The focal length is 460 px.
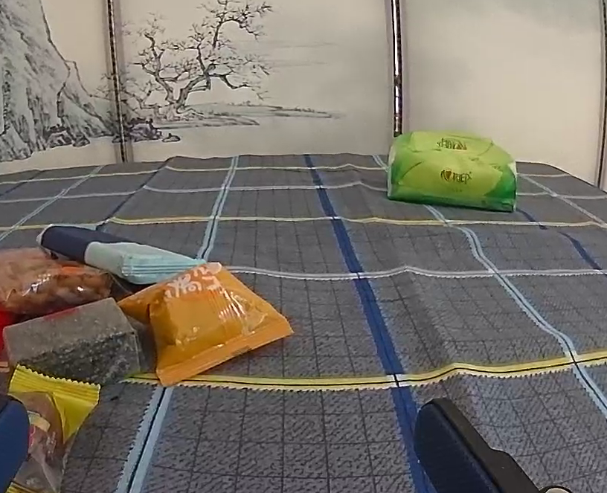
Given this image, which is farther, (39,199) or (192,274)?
(39,199)

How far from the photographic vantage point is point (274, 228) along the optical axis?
386 millimetres

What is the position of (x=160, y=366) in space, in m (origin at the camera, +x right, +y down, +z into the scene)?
(-0.065, 0.056, 0.200)

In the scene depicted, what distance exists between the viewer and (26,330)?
0.182m

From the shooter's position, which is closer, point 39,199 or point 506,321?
point 506,321

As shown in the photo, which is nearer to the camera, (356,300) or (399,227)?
(356,300)

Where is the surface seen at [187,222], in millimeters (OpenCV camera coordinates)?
(-103, -22, 399)

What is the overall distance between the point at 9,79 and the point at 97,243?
2.199ft

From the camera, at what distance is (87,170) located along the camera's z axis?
2.061 feet

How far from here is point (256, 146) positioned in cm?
79.8

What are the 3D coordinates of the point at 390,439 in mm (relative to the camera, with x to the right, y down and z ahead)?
(37, 76, 170)

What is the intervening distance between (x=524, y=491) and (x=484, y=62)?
846 millimetres

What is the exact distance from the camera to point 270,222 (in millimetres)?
399

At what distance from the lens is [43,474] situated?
0.124 metres

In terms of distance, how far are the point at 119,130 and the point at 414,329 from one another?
0.710 meters

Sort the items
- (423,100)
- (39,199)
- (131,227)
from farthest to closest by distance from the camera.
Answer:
(423,100), (39,199), (131,227)

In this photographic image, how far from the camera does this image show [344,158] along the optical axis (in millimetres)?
657

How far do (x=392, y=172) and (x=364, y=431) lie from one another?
1.071 feet

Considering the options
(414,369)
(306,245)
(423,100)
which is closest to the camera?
(414,369)

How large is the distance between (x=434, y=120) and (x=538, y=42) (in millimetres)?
289

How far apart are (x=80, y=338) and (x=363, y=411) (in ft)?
0.418

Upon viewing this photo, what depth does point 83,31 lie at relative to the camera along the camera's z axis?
2.276 ft

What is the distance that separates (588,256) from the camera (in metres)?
0.345
